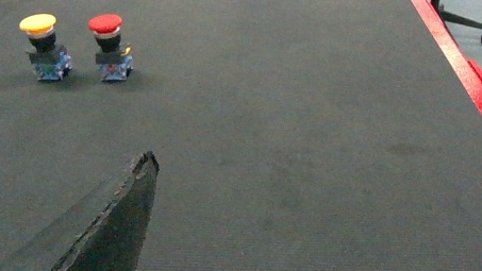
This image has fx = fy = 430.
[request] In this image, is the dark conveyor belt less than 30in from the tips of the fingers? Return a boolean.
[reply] true
